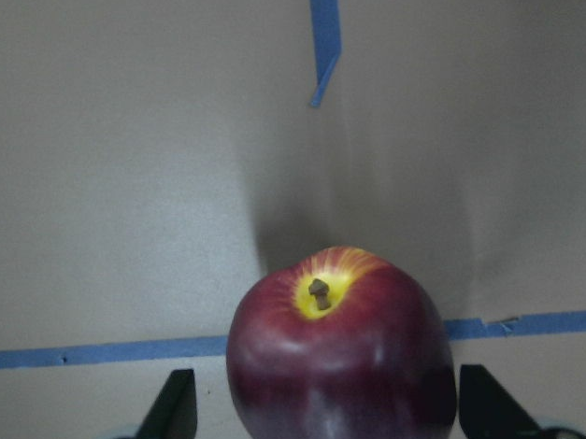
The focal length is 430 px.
Point <264, 79> lies at roughly 16.4 cm from the camera.
The straight-line distance between point <199, 191> and point <296, 27> is 7.3 cm.
The distance separating point <187, 326> and point <264, 79> is roughly 11.2 cm.
The distance from the camera to point <362, 380> is 12.0 cm.
Taking depth into account, point <44, 290> and point <362, 380> are 15.4 cm apart.
The range from the camera to point <296, 27> is 15.8 cm.
From where the picture was taken, point <44, 290> is about 19.7 cm away.
